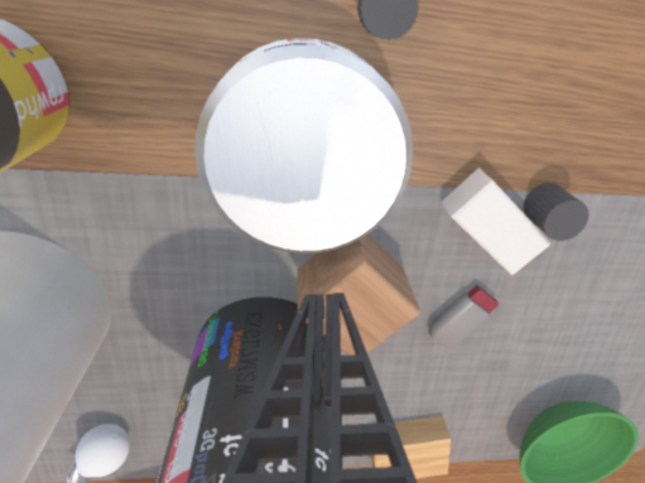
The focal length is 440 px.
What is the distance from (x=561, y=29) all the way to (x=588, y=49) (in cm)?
1.7

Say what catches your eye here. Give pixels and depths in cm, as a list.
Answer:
- cap [388, 6]: 16.2 cm
- mug [11, 362]: 16.9 cm
- plug [462, 317]: 24.4 cm
- can [303, 146]: 16.5 cm
- block [364, 289]: 19.2 cm

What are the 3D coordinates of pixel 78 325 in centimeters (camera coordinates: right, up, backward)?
(-10.9, -3.8, -20.6)

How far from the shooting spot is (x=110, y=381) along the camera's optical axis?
26.5 cm

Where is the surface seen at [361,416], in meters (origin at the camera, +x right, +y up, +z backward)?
(0.027, -0.117, -0.295)

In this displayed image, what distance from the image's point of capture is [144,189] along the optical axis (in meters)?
0.207

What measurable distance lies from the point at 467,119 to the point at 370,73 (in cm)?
6.7

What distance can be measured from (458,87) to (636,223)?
135 millimetres

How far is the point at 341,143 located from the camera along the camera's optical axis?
165 millimetres

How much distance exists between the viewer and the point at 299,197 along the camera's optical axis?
17.5cm

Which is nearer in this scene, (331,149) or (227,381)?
(331,149)

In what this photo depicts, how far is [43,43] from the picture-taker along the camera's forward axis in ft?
0.575

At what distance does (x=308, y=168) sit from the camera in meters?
0.169

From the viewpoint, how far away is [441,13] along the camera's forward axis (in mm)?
175

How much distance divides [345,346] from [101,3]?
0.174m

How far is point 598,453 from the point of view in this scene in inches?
12.15
